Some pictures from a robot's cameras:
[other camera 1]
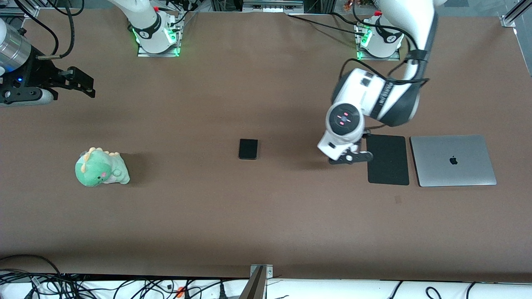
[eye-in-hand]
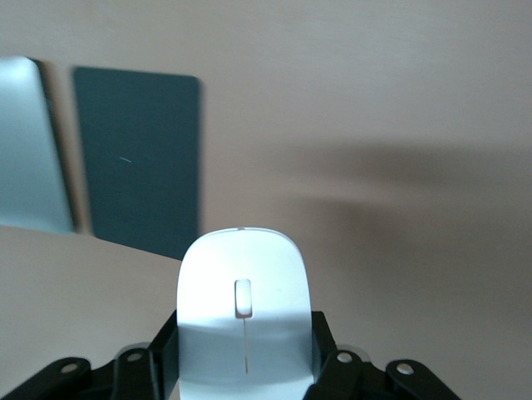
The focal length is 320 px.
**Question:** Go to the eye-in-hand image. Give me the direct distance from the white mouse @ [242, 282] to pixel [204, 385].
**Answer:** 4.6 cm

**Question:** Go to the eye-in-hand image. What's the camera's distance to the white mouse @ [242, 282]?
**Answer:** 14.0 cm

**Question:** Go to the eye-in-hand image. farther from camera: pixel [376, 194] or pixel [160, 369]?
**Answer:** Pixel [376, 194]

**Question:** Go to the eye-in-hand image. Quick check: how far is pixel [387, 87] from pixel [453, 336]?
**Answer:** 24.9 cm

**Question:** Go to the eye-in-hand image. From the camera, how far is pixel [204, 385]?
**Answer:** 13.7 cm

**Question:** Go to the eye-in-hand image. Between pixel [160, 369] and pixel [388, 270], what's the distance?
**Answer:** 25.1 cm

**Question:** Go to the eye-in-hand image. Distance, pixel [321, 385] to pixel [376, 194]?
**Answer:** 22.6 cm

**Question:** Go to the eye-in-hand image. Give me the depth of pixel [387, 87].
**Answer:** 26.2 cm

